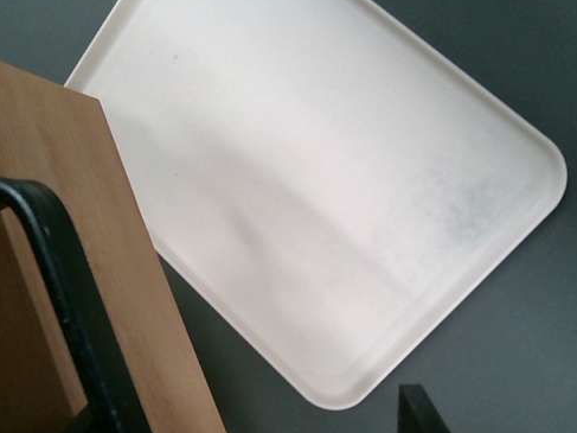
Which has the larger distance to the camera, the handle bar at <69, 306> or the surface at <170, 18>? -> The surface at <170, 18>
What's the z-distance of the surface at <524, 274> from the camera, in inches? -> 13.2in
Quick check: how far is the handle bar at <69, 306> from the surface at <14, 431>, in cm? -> 5.0cm
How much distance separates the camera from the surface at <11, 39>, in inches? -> 17.6in
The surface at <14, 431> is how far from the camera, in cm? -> 12.9cm
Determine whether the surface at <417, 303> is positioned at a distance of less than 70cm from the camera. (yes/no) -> Yes
